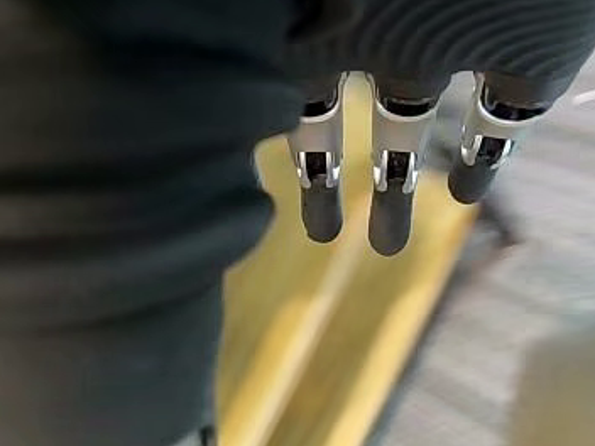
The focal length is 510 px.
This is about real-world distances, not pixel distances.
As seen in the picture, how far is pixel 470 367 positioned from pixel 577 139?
0.975ft

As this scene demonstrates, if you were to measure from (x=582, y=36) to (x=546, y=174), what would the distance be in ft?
1.870

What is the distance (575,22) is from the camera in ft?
0.242

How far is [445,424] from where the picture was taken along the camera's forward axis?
22.42 inches

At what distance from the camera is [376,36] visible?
0.073m

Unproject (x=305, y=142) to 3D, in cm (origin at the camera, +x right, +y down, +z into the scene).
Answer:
(0.2, -2.0, 13.1)

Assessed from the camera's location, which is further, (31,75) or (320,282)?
(320,282)

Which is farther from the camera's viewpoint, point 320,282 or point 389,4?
point 320,282

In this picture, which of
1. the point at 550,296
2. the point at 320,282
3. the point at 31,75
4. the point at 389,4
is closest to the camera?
the point at 31,75

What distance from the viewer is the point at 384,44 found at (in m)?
0.075

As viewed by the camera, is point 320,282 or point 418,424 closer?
point 320,282

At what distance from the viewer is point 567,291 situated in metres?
0.538

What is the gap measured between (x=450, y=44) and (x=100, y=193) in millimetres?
54

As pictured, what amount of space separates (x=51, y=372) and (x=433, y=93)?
0.292 feet

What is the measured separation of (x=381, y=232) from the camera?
0.178 m

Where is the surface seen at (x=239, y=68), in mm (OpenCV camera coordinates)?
(-6, -16, 55)

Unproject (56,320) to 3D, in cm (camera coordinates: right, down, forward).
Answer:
(-2.3, 1.0, 5.1)

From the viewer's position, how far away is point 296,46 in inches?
2.77

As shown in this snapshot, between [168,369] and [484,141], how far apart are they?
0.360ft

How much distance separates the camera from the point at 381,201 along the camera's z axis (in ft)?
0.536

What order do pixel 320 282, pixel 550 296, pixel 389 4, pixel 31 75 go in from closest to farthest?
1. pixel 31 75
2. pixel 389 4
3. pixel 320 282
4. pixel 550 296

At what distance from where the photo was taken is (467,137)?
0.143 m

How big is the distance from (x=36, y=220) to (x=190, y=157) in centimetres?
1.5
